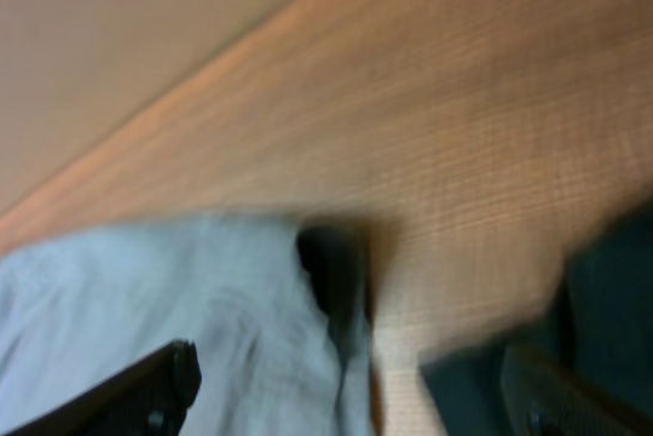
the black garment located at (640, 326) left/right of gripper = Right
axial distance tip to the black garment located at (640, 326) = 2.7 centimeters
